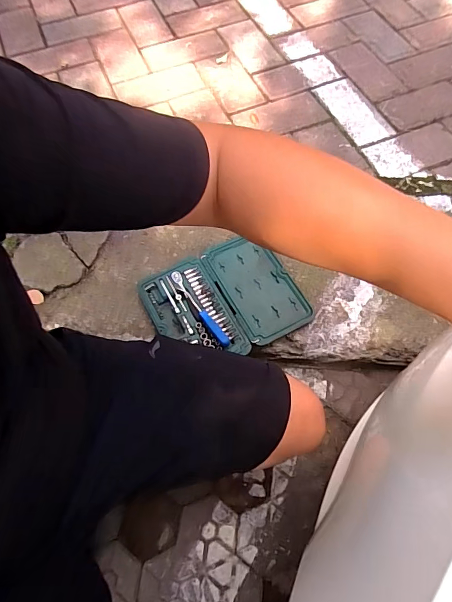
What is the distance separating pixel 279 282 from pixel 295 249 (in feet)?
2.114

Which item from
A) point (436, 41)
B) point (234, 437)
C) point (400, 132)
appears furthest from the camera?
point (436, 41)

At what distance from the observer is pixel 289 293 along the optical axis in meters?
0.938

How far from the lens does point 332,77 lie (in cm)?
128.1

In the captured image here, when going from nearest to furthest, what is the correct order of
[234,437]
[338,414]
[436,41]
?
[234,437] < [338,414] < [436,41]

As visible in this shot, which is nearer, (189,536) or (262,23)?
(189,536)

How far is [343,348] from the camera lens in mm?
899

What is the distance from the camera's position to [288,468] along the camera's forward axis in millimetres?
844

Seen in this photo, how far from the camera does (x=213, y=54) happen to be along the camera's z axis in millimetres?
1324

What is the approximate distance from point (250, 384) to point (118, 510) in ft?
1.465

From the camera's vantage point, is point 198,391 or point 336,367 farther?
point 336,367

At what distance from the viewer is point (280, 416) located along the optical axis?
58.9 centimetres

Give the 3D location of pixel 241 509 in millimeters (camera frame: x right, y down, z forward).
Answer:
(33, 445, 808)

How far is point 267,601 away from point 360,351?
0.551 m

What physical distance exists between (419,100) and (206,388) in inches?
48.59

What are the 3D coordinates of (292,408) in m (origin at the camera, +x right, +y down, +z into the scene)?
(0.105, 0.171, 0.604)

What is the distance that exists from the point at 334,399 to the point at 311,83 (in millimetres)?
1040

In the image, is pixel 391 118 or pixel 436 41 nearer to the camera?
pixel 391 118

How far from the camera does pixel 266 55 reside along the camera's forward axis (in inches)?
52.19

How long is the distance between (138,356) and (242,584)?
1.734ft

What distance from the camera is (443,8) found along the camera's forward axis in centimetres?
147.4

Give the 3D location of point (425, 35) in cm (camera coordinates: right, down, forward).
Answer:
(73.7, -98.4, 140.4)

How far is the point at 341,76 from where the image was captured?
128.2cm
